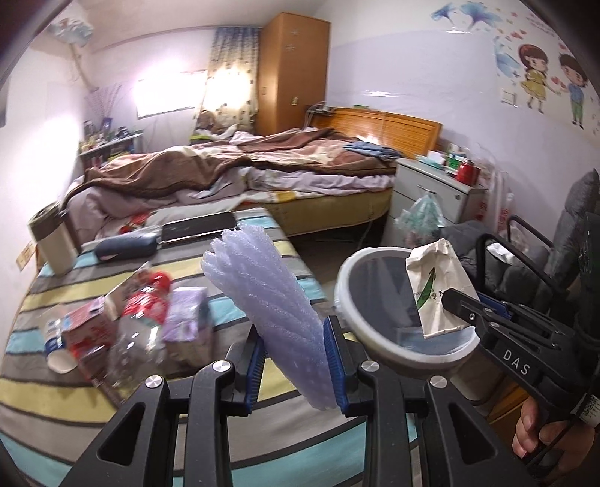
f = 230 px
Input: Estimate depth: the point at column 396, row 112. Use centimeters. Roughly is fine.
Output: Approximately 131 centimeters.
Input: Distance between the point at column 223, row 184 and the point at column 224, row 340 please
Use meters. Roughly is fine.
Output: approx 0.74 meters
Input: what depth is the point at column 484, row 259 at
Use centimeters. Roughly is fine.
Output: 43 centimeters, roughly.
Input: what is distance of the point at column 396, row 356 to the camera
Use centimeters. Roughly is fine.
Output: About 22 centimeters from the camera.
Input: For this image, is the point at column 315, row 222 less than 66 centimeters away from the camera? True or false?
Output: False.
